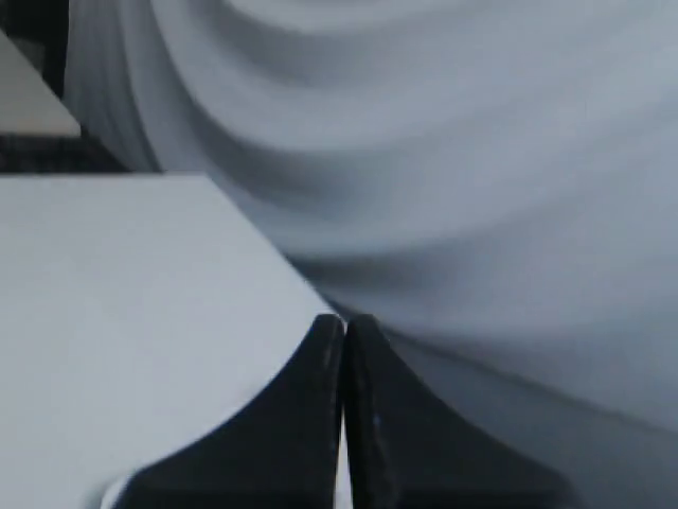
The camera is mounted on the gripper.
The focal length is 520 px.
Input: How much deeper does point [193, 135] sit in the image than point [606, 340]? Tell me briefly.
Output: 24.5 in.
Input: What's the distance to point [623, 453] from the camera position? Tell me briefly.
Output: 30.8 in from the camera.
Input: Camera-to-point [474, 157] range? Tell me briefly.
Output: Somewhere near 33.9 in.
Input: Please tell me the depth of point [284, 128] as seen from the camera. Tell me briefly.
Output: 45.1 in or so.
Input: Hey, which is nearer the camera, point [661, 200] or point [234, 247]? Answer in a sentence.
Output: I'd say point [661, 200].
